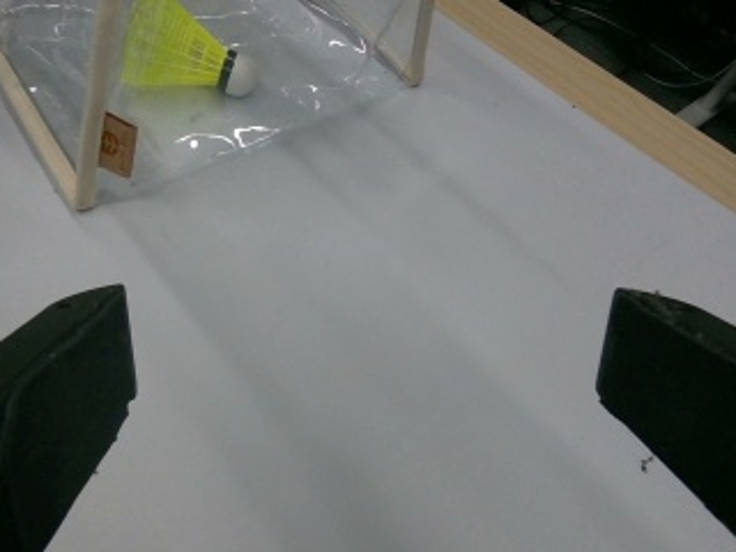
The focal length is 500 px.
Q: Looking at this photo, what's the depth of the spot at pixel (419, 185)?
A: Around 0.315 m.
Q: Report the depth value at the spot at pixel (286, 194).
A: Around 0.295 m.
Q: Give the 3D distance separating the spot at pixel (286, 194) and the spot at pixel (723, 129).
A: Around 1.593 m.
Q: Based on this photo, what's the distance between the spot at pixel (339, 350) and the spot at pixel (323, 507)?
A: Around 0.072 m.
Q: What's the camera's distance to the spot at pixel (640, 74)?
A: Around 1.551 m.
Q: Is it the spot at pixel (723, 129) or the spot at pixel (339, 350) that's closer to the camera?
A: The spot at pixel (339, 350).
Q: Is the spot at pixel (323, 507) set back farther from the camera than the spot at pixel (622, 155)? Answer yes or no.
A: No.
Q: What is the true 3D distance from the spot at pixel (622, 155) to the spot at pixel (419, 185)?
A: Around 0.151 m.
